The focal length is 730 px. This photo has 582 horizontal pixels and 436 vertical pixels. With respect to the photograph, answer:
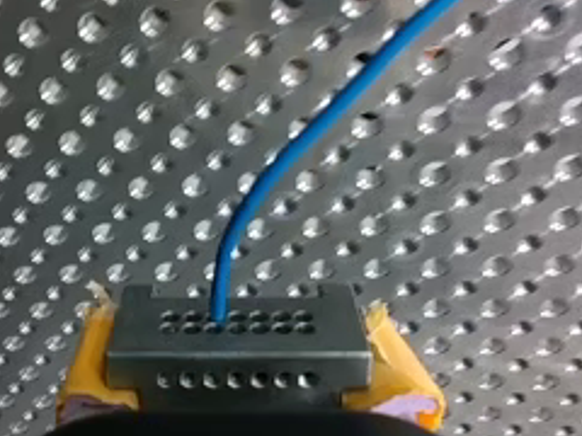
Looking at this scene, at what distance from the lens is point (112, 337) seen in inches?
4.40

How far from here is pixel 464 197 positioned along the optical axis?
0.811ft

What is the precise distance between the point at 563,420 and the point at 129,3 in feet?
0.77

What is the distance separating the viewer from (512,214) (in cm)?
25.0

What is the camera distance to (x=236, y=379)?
11.1 cm

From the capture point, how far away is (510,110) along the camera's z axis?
0.745 feet

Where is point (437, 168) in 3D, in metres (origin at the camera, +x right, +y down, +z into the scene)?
(0.047, -0.016, 0.240)

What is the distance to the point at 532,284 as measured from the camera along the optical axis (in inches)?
10.50

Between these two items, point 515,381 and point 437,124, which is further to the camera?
point 515,381

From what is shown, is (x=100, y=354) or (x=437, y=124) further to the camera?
(x=437, y=124)

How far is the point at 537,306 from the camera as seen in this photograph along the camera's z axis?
27.3 cm

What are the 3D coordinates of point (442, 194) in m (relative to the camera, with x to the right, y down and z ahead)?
(0.050, -0.008, 0.248)

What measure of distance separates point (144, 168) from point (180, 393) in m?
0.15

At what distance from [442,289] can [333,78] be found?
93mm

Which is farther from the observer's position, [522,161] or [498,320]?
[498,320]

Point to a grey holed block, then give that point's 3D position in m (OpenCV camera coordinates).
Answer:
(236, 318), at (-0.009, 0.017, 0.119)

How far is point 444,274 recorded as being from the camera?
26.8 centimetres

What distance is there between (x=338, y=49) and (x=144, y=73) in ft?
0.20
